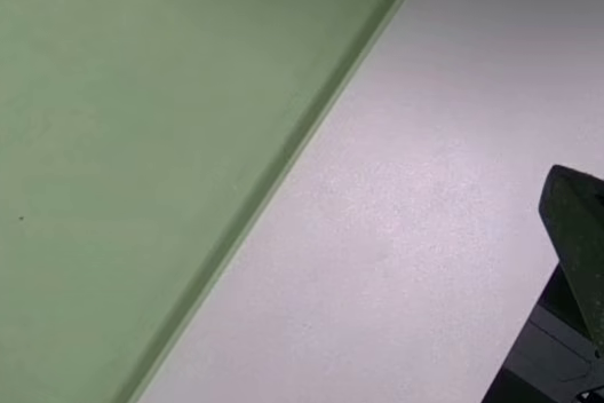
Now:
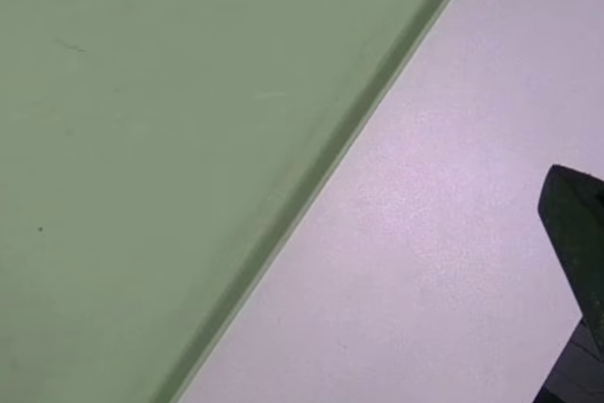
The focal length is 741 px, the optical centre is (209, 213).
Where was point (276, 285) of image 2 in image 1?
[244, 270]
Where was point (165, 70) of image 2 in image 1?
[135, 68]
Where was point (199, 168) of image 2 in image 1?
[169, 160]
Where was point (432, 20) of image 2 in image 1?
[389, 17]
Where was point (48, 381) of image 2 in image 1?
[27, 364]
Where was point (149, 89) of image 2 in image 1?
[120, 86]
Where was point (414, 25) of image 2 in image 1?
[372, 23]
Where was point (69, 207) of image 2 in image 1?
[45, 198]
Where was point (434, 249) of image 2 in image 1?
[395, 233]
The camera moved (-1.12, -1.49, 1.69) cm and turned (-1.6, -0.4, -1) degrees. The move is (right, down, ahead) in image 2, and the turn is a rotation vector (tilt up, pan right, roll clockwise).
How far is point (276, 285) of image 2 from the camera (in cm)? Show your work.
Match in image 1: (244, 270)
Lens distortion: small
With the camera's turn undone = (244, 270) rotated by (1.6, 0.4, 1) degrees = (248, 250)
Parallax in y = 250 − 285 = -35 px
Pixels from centre = 250 − 213 = 37 px
Depth = (focal length × move down − pixels from centre × move ahead) ÷ parallax = (741 × (-1.49) − 37 × 1.69) ÷ (-35) = (-1104.09 − 62.53) ÷ (-35) = -1166.62 ÷ (-35) = 33.3 cm
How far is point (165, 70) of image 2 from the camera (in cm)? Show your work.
Match in image 1: (135, 68)
Lens distortion: small
With the camera's turn undone = (135, 68) rotated by (1.6, 0.4, 1) degrees = (143, 45)
Parallax in y = 45 − 70 = -25 px
Pixels from centre = 45 − 213 = -168 px
Depth = (focal length × move down − pixels from centre × move ahead) ÷ parallax = (741 × (-1.49) − (-168) × 1.69) ÷ (-25) = (-1104.09 − (-283.92)) ÷ (-25) = -820.17 ÷ (-25) = 32.8 cm
